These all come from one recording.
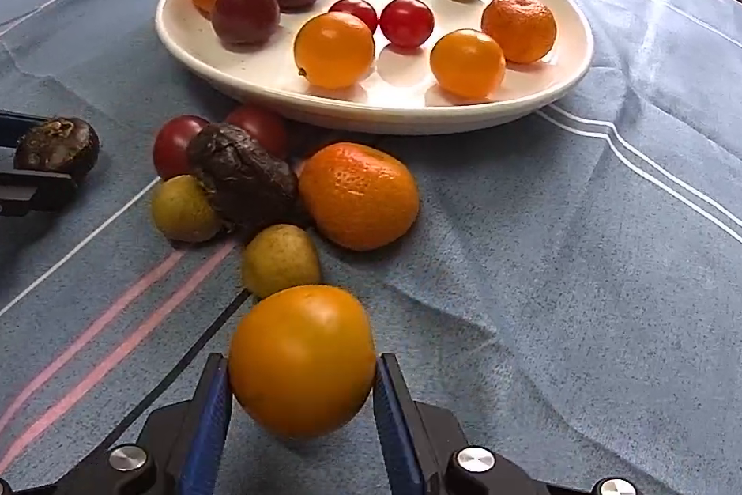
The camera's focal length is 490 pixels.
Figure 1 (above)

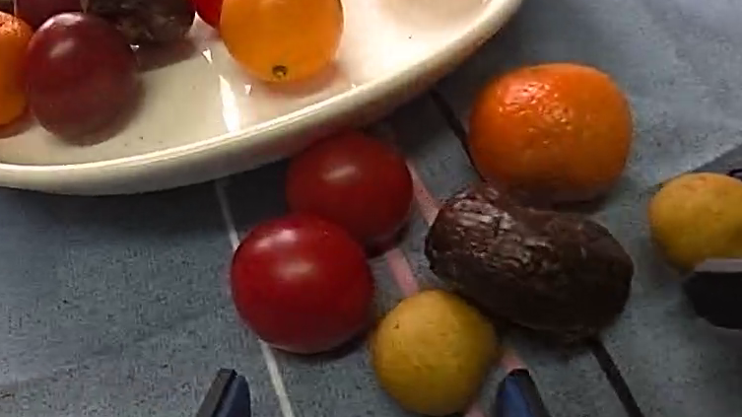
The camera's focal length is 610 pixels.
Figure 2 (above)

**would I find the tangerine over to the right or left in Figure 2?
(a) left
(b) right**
b

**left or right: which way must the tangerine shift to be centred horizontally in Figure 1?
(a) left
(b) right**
a

